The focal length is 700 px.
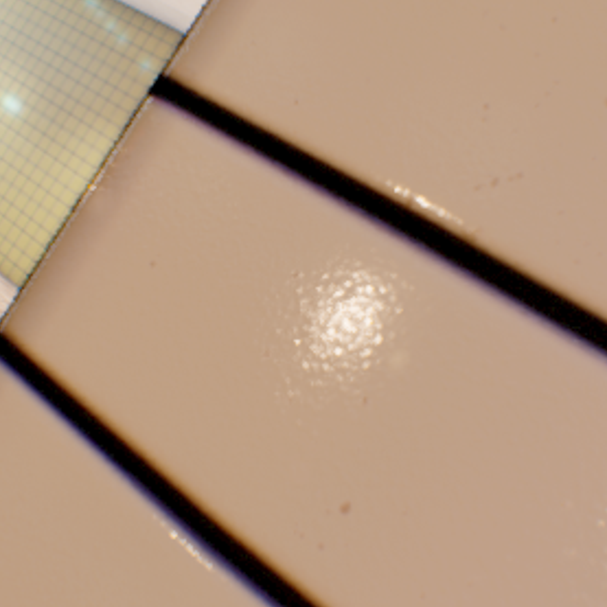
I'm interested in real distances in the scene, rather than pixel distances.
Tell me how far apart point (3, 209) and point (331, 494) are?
11.1 m

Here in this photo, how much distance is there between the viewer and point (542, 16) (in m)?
0.53

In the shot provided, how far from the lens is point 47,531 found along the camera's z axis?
1.89 ft

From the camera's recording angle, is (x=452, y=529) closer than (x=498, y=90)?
Yes

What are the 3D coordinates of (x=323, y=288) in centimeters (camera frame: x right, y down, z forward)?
(1, -1, 54)

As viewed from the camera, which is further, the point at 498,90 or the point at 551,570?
the point at 498,90

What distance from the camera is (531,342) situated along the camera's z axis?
50 centimetres

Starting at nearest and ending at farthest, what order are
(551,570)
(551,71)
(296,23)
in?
(551,570) → (551,71) → (296,23)

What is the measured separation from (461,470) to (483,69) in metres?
0.30

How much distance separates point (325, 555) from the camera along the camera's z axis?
51 centimetres

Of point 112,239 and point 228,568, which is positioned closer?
point 228,568

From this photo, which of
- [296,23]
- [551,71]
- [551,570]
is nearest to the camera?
[551,570]

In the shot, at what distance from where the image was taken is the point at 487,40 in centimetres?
54

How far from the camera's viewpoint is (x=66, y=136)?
1035 centimetres

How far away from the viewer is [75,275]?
2.03ft

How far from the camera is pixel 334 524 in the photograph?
51 centimetres

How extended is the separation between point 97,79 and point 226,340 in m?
10.8

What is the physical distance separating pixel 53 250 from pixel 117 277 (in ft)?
0.25

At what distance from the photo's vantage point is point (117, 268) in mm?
606

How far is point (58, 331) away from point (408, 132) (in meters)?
0.34

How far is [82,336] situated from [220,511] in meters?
0.20

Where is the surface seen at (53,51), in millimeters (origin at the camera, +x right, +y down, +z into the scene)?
(-3955, -3976, 10781)

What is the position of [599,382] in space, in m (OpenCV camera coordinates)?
(0.20, 0.05, 0.49)
